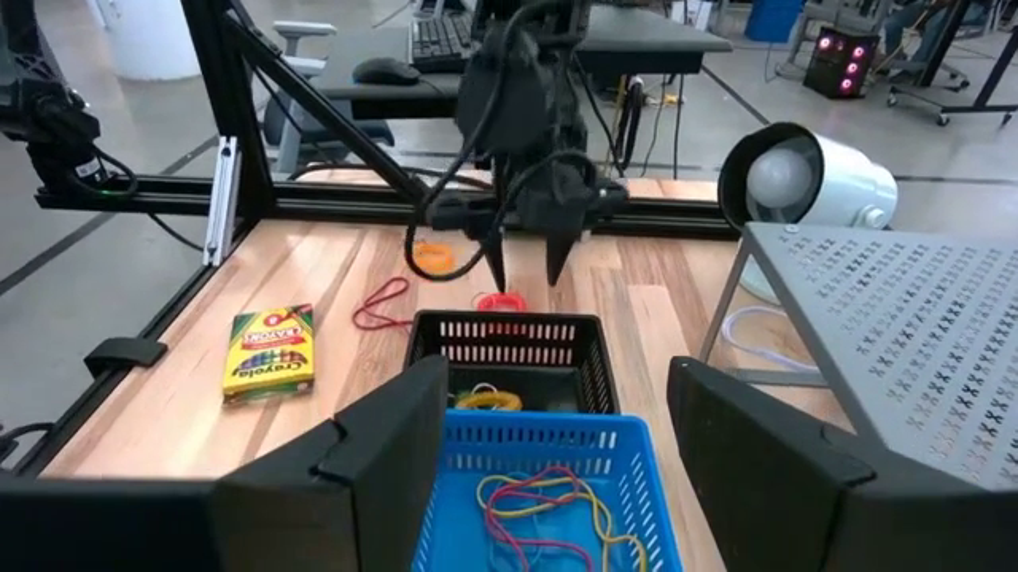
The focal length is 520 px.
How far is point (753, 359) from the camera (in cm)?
47.8
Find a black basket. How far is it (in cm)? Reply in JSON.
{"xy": [535, 355], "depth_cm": 45.2}
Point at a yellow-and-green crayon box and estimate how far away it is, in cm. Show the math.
Position in the image: (271, 358)
Opposite edges: (226, 360), (312, 347)
Span in the image = sqrt((312 - 226)^2 + (360 - 347)^2) = 87 px
True span: about 7.1 cm
Distance = focal length * true span / span in the image = 520 * 7.1 / 87 = 42.4 cm
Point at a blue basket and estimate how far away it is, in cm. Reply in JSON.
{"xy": [500, 444], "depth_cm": 35.7}
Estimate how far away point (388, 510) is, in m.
0.072
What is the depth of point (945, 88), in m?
3.913
